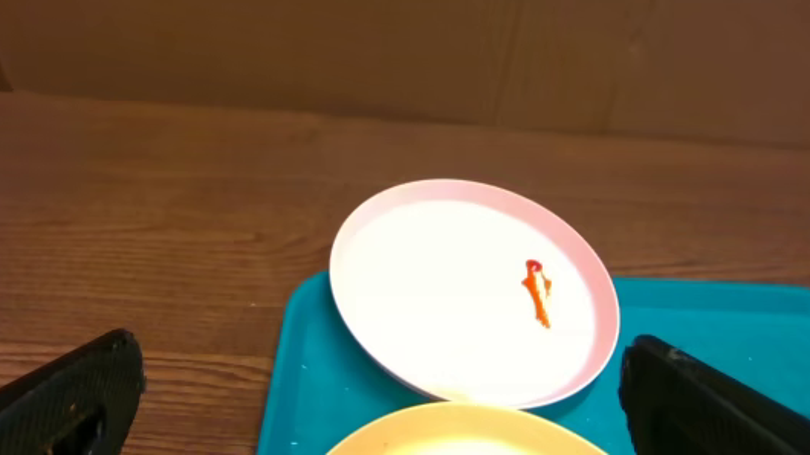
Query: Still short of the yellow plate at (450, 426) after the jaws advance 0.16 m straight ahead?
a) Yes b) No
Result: b
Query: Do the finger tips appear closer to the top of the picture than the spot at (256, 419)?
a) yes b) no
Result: a
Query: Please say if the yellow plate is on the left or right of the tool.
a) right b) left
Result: a
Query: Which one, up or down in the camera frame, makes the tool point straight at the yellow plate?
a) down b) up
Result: a
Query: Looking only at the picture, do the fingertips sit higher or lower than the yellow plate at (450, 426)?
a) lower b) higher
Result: b
